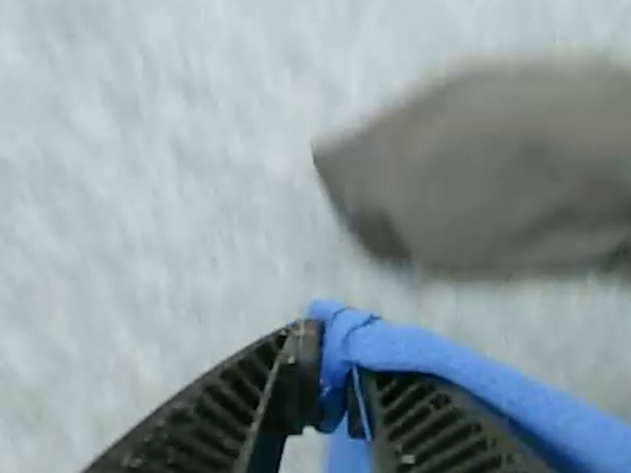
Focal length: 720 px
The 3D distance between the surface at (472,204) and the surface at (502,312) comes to 5.8 cm.
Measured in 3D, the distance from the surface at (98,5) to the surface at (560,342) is 31.9 cm.
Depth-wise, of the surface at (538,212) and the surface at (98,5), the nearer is the surface at (538,212).
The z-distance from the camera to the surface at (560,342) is 34.7 cm.
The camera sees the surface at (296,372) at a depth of 11.6 cm.
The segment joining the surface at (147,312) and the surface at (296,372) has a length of 26.3 cm.
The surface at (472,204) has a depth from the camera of 33.6 cm.
